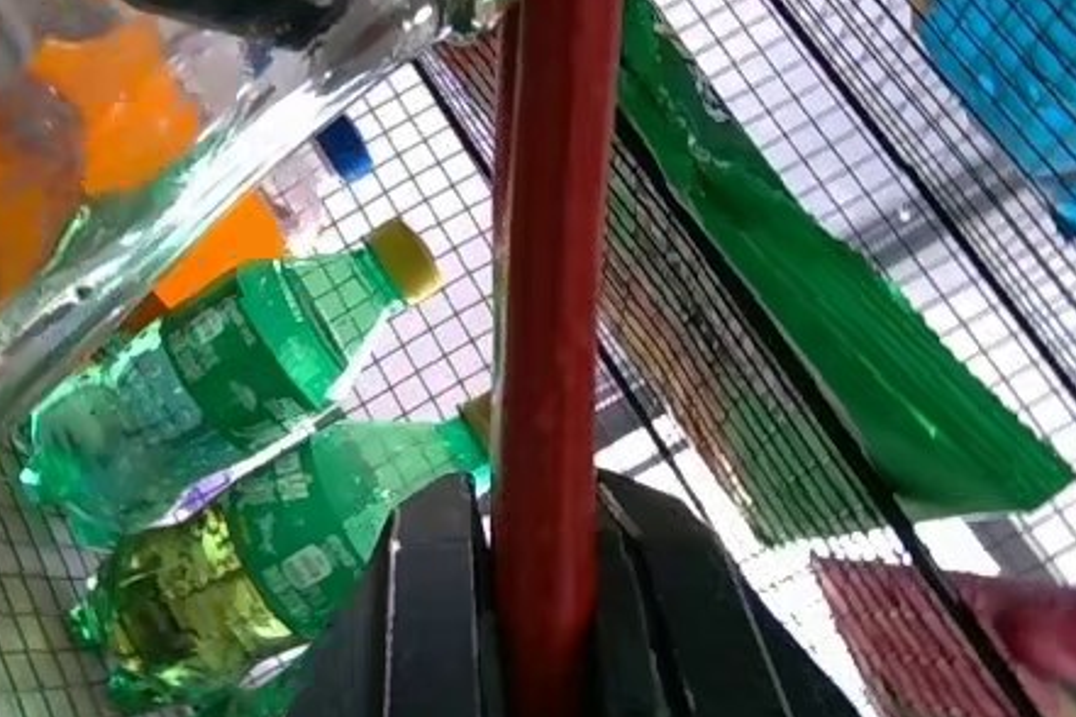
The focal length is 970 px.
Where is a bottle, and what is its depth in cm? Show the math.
Location: (233, 371)
Edges: (32, 498), (428, 251)
Apparent size = √((428 − 32)² + (498 − 251)²) = 467 px
Physical size ≈ 16.0 cm
Depth = focal length × physical size / apparent size = 970 × 16.0 / 467 = 33.2 cm
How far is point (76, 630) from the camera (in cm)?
31.0
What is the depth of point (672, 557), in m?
0.08
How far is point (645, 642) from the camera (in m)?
0.07
